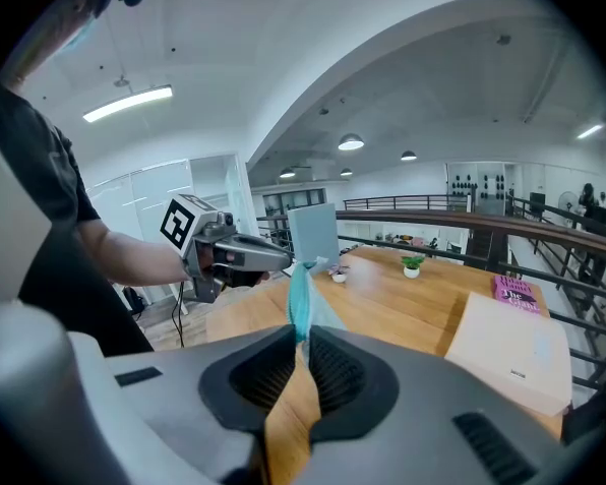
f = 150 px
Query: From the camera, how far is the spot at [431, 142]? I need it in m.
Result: 3.54
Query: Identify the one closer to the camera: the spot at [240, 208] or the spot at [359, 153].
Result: spot at [240, 208]
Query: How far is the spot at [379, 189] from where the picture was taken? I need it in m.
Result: 5.92
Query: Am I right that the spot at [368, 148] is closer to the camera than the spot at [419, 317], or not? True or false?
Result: False
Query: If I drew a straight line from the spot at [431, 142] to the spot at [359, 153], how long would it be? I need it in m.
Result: 2.69
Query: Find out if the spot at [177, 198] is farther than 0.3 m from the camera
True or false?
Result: False
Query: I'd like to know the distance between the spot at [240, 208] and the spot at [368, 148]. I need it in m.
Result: 5.24
